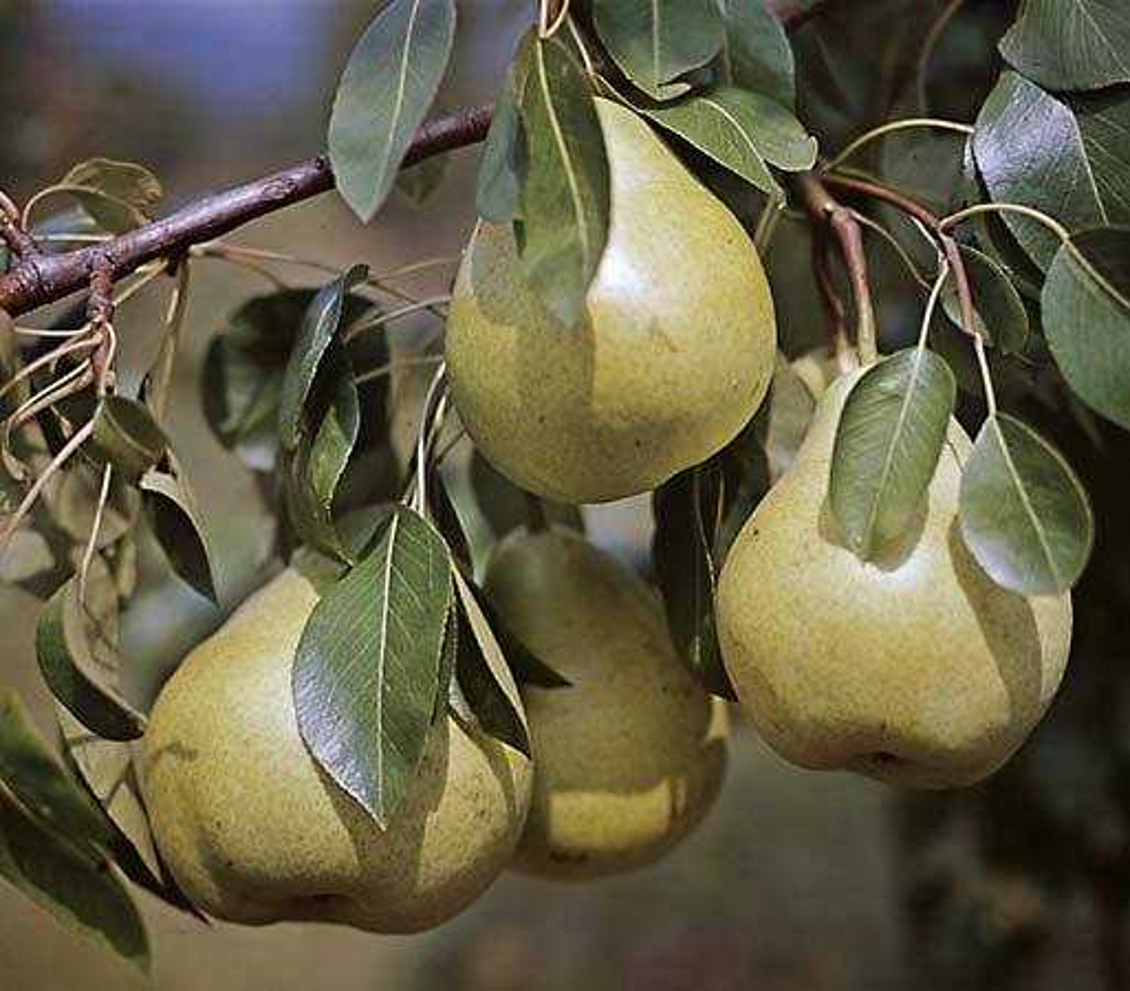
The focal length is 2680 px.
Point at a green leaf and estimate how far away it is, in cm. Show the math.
Position in the image: (377, 663)
Endpoints: (351, 793), (406, 507)
Apparent span = sqrt((406 - 351)^2 + (793 - 507)^2) = 291 px
Actual span: about 6.1 cm
Distance from the camera = focal length * actual span / apparent span = 2680 * 6.1 / 291 = 56.2 cm
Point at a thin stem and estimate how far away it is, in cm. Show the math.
Position in the image: (895, 128)
Endpoints: (824, 166), (970, 124)
Apparent span = sqrt((970 - 824)^2 + (166 - 124)^2) = 152 px
Actual span: about 3.4 cm
Distance from the camera = focal length * actual span / apparent span = 2680 * 3.4 / 152 = 59.9 cm
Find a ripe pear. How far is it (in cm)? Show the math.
Position in the image: (882, 633)
Endpoints: (750, 523), (1018, 743)
Apparent span = sqrt((1018 - 750)^2 + (743 - 523)^2) = 347 px
Actual span: about 7.1 cm
Distance from the camera = focal length * actual span / apparent span = 2680 * 7.1 / 347 = 54.8 cm
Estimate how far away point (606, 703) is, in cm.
63.3
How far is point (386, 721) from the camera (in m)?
0.55
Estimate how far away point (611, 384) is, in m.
0.54
